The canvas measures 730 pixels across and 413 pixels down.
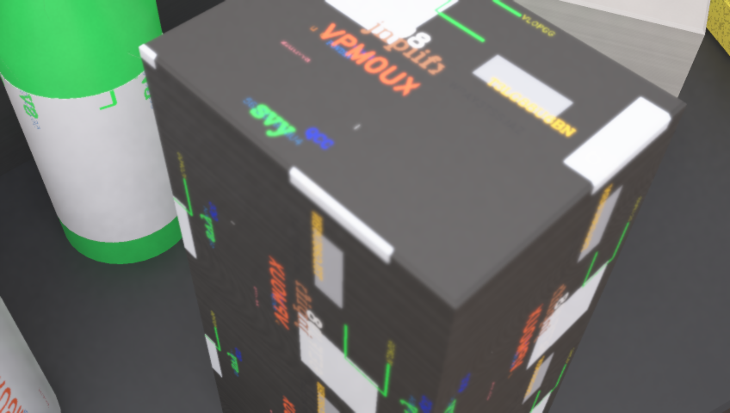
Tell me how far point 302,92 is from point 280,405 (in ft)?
0.368

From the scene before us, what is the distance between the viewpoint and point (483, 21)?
7.05 inches

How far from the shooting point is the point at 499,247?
14.2 centimetres

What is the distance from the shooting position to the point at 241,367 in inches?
9.86

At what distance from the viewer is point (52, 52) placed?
260 mm

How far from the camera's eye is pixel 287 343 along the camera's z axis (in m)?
0.206

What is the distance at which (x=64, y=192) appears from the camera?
1.030ft

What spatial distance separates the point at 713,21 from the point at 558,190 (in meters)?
0.343

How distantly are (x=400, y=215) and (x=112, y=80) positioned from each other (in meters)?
0.162

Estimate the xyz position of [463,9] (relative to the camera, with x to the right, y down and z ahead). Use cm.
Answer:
(2.1, -4.2, 18.1)

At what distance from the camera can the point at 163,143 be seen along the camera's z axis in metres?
0.193

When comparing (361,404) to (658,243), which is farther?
(658,243)

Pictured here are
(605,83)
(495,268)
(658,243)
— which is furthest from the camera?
(658,243)

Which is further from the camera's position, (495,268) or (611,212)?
(611,212)

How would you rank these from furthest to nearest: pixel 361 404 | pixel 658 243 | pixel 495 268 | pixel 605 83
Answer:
pixel 658 243, pixel 361 404, pixel 605 83, pixel 495 268

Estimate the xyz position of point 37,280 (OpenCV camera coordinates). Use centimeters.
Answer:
(-13.2, 3.0, 33.9)

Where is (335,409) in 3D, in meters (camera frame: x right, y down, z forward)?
(-0.007, 0.050, 0.207)

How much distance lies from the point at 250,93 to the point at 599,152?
67 millimetres

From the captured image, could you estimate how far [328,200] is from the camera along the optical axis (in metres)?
0.147

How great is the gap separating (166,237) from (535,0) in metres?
0.185

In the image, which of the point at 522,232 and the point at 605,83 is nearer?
the point at 522,232

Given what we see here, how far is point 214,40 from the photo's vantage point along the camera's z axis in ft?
0.567

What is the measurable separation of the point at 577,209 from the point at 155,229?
0.221 meters
